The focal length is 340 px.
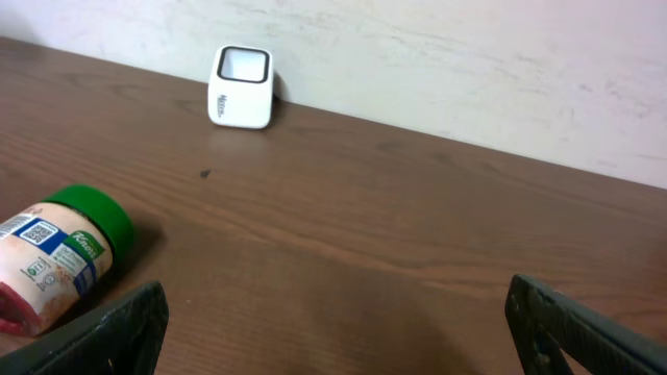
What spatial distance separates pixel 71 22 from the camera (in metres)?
0.607

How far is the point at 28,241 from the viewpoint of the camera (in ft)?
0.648

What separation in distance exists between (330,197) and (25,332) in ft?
0.899

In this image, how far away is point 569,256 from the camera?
369 millimetres

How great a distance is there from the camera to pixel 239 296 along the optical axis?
0.265m

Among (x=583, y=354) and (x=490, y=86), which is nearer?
(x=583, y=354)

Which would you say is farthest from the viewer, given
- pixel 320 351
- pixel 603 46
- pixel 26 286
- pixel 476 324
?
pixel 603 46

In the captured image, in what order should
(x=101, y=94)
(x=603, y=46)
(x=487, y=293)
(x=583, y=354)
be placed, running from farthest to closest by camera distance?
(x=101, y=94) > (x=603, y=46) > (x=487, y=293) > (x=583, y=354)

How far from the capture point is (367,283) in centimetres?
29.6

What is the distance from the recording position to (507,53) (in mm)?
492

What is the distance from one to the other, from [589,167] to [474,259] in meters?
0.371

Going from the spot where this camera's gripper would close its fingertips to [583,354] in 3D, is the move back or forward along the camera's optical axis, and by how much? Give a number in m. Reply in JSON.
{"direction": "back", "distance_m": 0.028}

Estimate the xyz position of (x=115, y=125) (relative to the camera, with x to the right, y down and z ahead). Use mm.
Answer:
(-286, -81, 445)

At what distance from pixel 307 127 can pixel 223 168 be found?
0.171 metres

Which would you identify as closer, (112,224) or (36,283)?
(36,283)

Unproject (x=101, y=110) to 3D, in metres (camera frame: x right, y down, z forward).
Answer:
(-0.322, -0.106, 0.471)

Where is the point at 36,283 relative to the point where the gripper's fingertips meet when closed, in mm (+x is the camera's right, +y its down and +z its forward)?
(-167, 21, 96)

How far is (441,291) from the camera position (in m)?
0.301

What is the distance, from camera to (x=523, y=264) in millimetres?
348

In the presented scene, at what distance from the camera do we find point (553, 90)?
1.657 feet

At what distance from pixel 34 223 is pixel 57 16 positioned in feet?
1.985

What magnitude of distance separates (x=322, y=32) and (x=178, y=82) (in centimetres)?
26.9

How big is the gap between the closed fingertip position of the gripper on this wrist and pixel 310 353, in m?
0.164

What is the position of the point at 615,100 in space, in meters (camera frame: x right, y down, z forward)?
(0.422, -0.127, 0.496)

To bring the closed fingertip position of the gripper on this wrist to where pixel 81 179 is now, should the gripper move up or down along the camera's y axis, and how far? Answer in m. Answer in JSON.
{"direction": "up", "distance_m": 0.042}

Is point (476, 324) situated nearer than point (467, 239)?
Yes

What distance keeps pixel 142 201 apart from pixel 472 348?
327 millimetres
